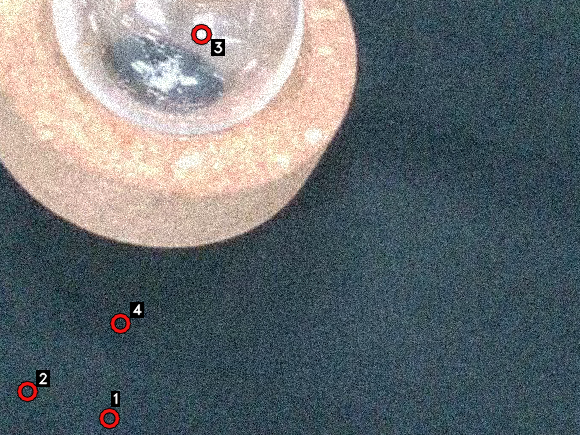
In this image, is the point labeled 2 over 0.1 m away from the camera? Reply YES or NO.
YES.
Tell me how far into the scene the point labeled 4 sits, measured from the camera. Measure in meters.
0.222 m.
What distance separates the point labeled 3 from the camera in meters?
0.208 m.
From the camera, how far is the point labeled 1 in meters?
0.214 m.
